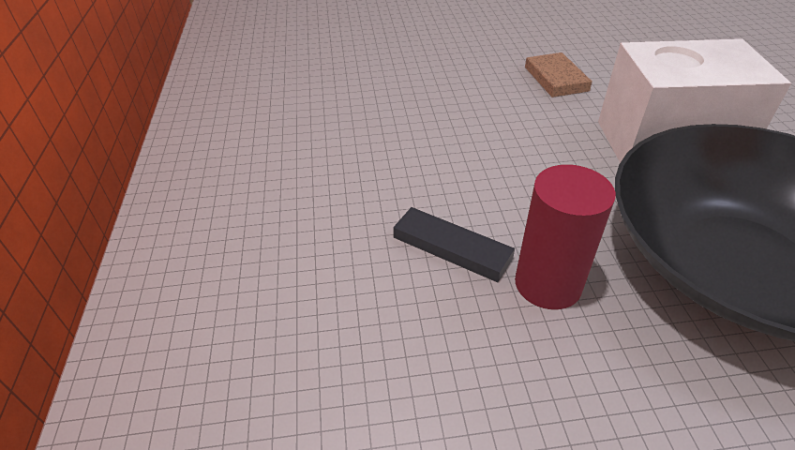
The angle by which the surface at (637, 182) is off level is 52°.
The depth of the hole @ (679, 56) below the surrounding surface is 0.5cm.
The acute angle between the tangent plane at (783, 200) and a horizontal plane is 37°.
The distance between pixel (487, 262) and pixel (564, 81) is 24.1cm.
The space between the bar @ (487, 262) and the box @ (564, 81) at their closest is 20.4cm.
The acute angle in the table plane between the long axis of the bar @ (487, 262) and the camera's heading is 57°.
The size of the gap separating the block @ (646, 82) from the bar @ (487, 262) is 13.6cm.
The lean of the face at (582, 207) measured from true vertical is 90°.
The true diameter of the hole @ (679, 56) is 3.4cm.
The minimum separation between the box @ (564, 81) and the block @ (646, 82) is 4.7cm.
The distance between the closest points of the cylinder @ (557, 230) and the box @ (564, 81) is 20.4cm.
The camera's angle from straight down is 46°.
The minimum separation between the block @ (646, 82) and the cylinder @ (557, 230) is 11.8cm.
